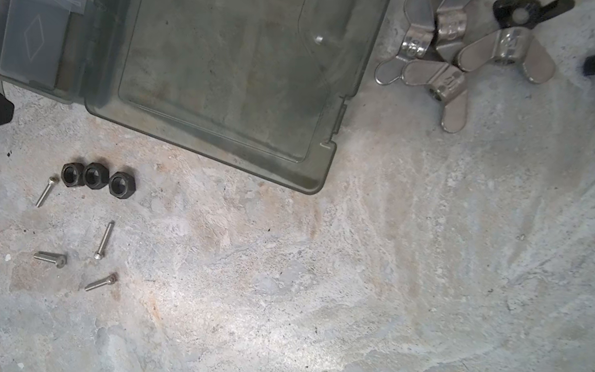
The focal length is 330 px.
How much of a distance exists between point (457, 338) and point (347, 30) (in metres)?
0.22

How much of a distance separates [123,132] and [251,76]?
127 mm

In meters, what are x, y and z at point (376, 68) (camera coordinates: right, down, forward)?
(0.053, -0.077, 0.257)

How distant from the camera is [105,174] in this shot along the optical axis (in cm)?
27.8

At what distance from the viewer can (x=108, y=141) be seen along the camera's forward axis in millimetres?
283

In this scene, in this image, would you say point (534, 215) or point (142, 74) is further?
point (142, 74)

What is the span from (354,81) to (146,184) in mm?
190

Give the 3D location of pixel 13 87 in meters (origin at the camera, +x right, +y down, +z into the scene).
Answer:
(-0.290, -0.096, 0.293)

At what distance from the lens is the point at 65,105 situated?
0.29 metres

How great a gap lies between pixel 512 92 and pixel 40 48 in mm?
370

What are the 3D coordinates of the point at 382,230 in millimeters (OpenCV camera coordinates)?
(60, 33, 260)

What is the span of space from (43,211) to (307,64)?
0.29 meters

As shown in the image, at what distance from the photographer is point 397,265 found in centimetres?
25.9

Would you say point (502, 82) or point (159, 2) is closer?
point (502, 82)

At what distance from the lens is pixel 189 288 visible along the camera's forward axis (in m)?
0.27

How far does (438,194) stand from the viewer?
25.7cm

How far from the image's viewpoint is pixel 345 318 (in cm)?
26.2

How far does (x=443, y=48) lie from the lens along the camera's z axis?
247mm

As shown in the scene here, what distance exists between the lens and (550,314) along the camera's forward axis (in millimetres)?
250

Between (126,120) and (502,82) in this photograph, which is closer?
(502,82)

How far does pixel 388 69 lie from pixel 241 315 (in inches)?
8.28
